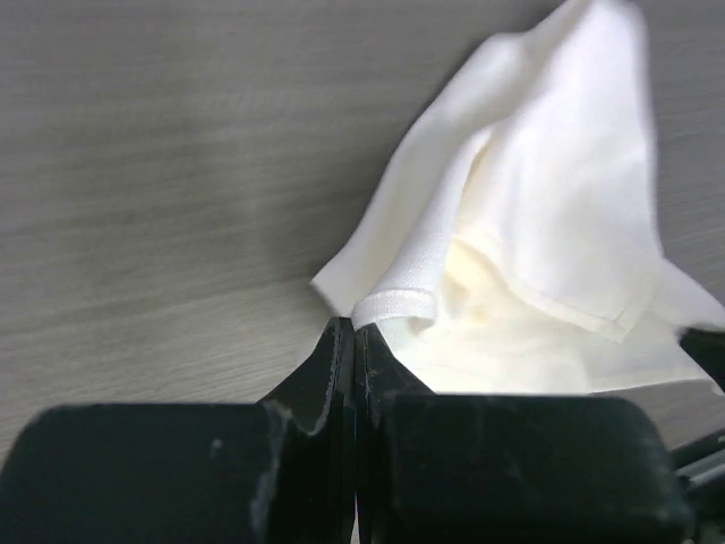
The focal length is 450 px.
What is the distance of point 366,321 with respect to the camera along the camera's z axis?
0.142 m

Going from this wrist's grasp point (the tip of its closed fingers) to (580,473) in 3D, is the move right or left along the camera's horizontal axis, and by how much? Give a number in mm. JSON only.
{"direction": "right", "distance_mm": 19}

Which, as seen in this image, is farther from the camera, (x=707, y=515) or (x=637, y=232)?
(x=707, y=515)

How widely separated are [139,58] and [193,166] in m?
0.057

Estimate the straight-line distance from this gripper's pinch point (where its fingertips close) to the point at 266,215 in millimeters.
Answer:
127

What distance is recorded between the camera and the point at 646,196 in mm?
308

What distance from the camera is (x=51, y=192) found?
0.707ft

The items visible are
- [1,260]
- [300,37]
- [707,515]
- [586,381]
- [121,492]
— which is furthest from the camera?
[707,515]

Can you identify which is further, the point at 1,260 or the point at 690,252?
the point at 690,252

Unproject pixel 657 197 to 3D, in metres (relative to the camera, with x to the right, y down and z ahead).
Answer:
(0.237, -0.062, 0.355)

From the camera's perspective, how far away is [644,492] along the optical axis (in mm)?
30

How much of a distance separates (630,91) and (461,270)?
0.611ft

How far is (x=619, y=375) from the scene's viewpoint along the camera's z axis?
27.8 cm

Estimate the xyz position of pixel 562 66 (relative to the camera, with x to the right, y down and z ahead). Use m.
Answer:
(0.129, -0.135, 0.285)

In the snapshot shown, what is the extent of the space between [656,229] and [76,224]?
1.339 ft

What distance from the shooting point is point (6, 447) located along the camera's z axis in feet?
0.739

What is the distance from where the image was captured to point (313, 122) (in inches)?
9.98

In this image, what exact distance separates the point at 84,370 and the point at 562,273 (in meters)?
0.284

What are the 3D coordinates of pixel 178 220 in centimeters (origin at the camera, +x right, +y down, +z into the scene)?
(-9.9, -2.9, 23.7)

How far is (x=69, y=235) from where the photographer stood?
0.221 metres

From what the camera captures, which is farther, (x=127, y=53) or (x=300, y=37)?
(x=300, y=37)

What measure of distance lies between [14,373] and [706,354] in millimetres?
367

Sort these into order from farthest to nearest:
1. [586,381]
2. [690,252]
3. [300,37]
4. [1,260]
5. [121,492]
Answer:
1. [690,252]
2. [586,381]
3. [300,37]
4. [1,260]
5. [121,492]

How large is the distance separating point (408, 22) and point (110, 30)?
16.1 cm

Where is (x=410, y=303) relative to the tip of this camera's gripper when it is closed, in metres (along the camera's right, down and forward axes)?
(0.020, -0.008, 0.011)

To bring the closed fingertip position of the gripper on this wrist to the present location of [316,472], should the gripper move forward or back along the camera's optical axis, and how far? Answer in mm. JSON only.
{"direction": "back", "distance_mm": 98}

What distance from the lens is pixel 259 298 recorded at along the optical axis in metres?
0.259
